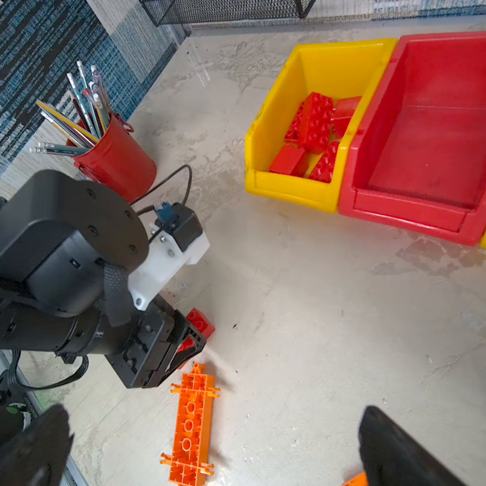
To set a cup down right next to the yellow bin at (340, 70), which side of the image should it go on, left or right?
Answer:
right
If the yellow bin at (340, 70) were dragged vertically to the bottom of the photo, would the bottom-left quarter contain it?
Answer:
no
